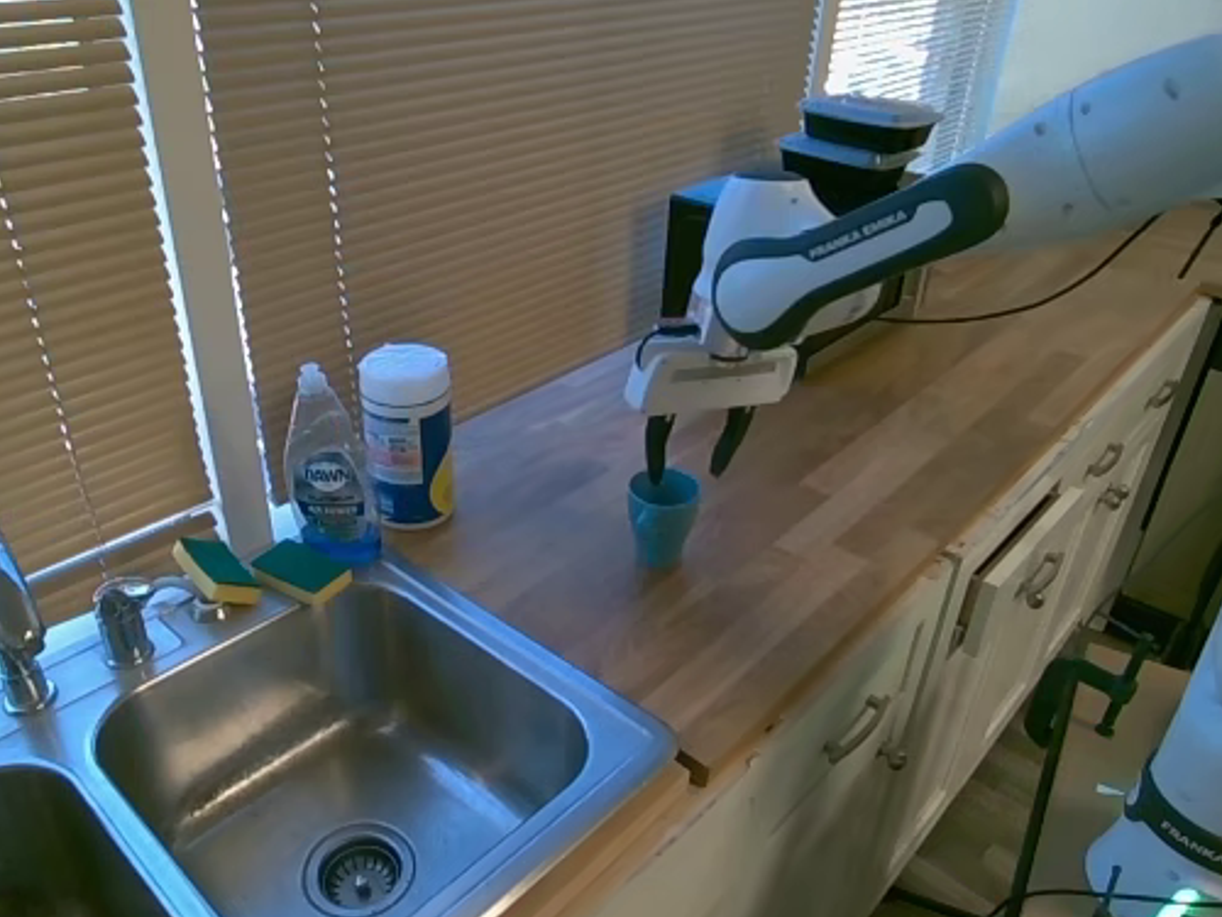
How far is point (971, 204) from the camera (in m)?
0.725
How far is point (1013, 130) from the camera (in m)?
0.729
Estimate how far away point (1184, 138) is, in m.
0.646
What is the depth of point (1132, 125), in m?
0.662
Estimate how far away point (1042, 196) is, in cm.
71.4
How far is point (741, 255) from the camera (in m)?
0.855
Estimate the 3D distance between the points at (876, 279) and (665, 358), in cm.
25.3
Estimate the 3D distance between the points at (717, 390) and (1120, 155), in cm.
44.3
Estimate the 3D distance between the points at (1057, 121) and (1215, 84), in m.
0.095
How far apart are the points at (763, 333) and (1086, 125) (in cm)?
27.4
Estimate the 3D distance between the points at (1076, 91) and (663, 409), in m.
0.458
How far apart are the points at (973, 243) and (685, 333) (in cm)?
31.5
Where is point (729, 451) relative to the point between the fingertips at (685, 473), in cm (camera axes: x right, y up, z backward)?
4.8, 2.5, 0.8
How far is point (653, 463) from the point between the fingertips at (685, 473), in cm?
5.5
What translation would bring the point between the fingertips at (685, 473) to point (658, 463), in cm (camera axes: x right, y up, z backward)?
-3.8, 1.1, 4.2
